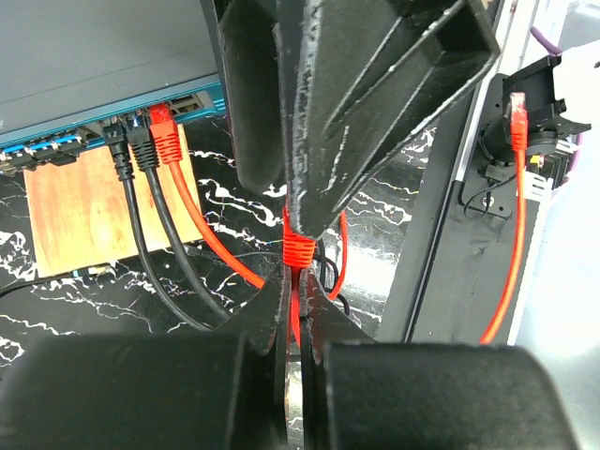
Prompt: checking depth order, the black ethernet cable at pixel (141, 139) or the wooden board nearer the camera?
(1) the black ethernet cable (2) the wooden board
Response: 1

